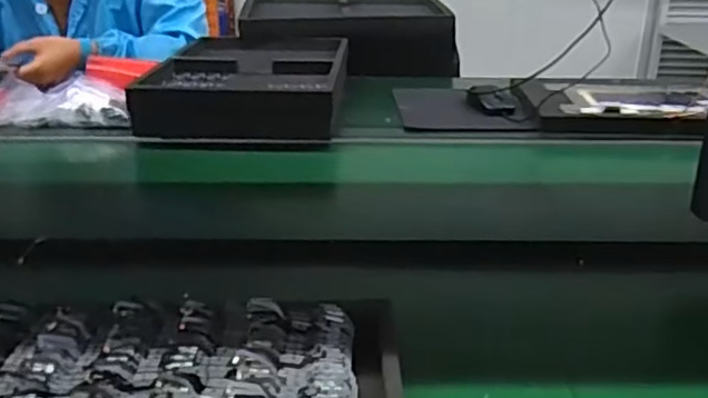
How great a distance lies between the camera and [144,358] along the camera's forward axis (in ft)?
1.642

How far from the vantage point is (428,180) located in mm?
1036

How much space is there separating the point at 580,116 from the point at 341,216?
39.9 cm

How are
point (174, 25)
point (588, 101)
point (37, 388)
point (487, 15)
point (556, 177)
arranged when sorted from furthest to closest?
point (487, 15)
point (174, 25)
point (588, 101)
point (556, 177)
point (37, 388)

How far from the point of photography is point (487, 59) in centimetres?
265.4

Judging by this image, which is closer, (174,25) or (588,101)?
(588,101)

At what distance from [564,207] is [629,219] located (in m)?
0.089

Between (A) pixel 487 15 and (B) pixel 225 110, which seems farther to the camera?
(A) pixel 487 15

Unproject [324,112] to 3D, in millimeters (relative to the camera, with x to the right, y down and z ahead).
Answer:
(-42, -124, 973)

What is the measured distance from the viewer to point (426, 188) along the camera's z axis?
1.041 m

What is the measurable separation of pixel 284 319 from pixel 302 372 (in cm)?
5.8

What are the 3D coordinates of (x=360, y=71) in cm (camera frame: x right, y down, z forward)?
(1.3, -25.4, 134.7)

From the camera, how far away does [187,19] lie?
1362 millimetres

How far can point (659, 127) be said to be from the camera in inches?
40.57

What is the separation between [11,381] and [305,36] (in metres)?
0.950

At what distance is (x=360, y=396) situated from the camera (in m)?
0.491

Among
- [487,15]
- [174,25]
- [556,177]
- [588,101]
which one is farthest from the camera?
[487,15]

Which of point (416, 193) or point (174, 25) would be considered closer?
point (416, 193)

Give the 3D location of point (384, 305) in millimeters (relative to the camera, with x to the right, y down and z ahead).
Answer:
(25, 87, 567)

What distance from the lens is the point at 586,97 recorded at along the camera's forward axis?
1090 mm

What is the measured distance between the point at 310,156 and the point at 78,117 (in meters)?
0.355

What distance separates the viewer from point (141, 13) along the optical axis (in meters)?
1.364

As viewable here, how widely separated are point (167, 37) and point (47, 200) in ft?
1.375
